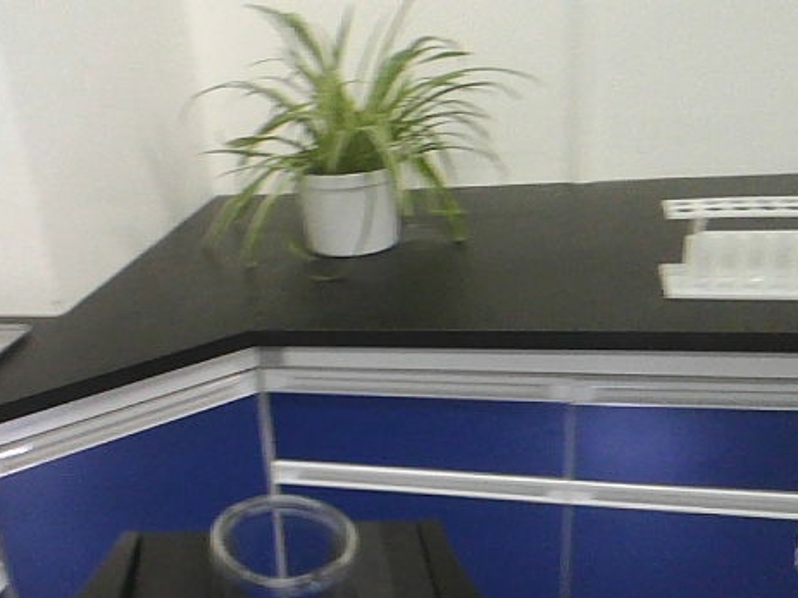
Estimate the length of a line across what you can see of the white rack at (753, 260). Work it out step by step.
True span ≈ 12.2 cm
Edge pixels: (753, 197), (753, 299)
Apparent span = 299 - 197 = 102 px
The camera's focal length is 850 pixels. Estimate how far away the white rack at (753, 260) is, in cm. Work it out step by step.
Depth = focal length * true span / apparent span = 850 * 12.2 / 102 = 101.7 cm
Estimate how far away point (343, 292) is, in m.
1.145
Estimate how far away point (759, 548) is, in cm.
103.5
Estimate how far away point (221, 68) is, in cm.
163.5
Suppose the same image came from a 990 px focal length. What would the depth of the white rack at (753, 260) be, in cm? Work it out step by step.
Depth = focal length * true span / apparent span = 990 * 12.2 / 102 = 118.4 cm
